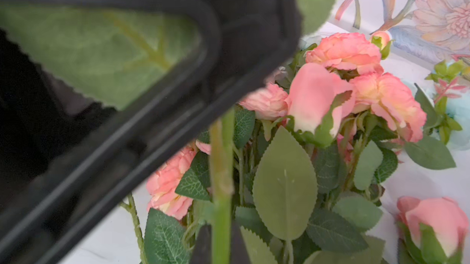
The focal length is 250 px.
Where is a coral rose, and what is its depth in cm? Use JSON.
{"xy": [383, 95], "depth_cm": 23.1}
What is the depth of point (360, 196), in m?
0.218
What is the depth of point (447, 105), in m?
0.291
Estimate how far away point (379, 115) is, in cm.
22.6
